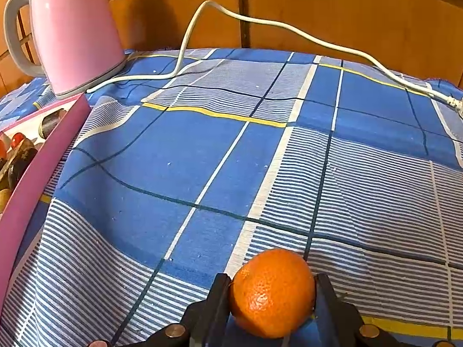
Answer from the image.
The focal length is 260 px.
Input: In the camera image, which way should you move to go from the orange at (273, 289) toward the pink kettle, right or left?
A. left
B. right
Output: A
Input: Which horizontal direction in the camera image points from the pink kettle toward the orange at (273, 289): right or left?
A. left
B. right
Output: B
Input: If the items were numbered upward starting from the bottom of the picture, which of the orange at (273, 289) or the pink kettle gets the smaller number?
A. the orange
B. the pink kettle
Output: A
